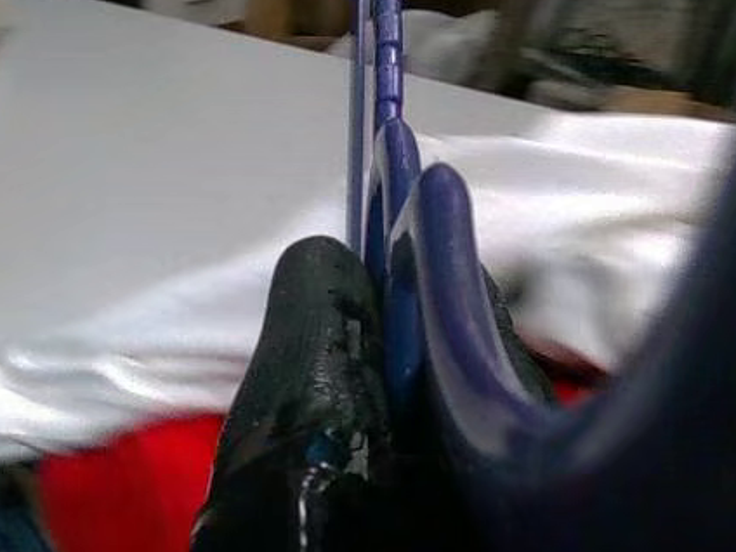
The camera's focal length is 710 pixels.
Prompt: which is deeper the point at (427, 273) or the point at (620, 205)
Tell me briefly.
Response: It's the point at (620, 205).

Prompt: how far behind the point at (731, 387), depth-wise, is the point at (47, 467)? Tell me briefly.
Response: I'd say 19.9 cm.

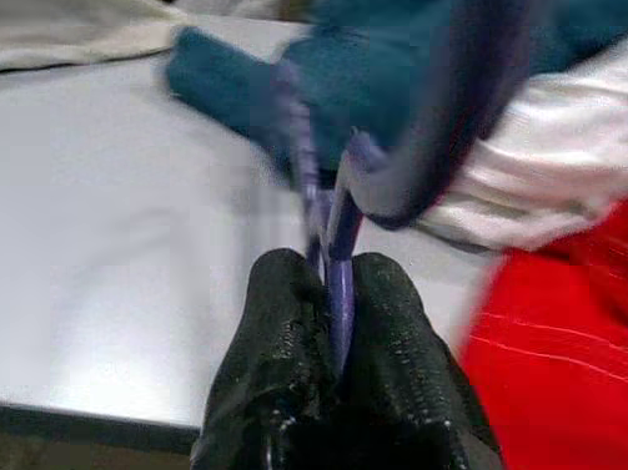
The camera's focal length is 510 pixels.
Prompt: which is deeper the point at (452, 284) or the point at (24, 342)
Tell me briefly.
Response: It's the point at (452, 284).

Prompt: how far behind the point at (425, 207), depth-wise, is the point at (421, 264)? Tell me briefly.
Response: I'd say 17.0 cm.

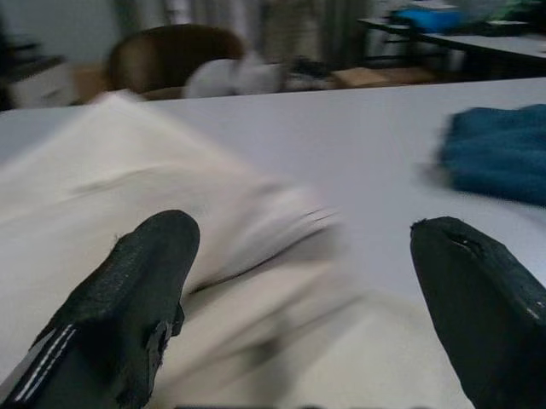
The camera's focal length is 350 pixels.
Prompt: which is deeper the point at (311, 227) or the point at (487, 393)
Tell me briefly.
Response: It's the point at (311, 227).

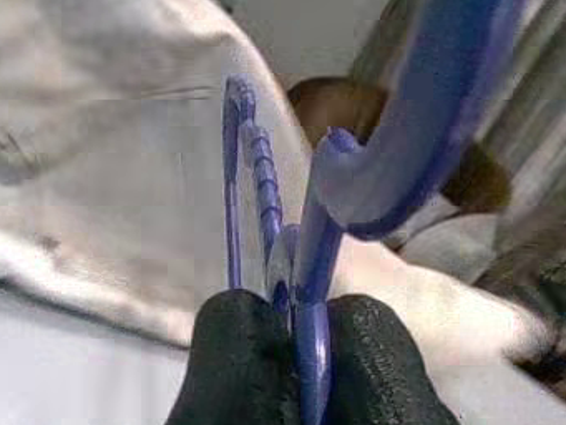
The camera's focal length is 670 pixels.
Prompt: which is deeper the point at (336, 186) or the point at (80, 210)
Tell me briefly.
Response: It's the point at (80, 210).

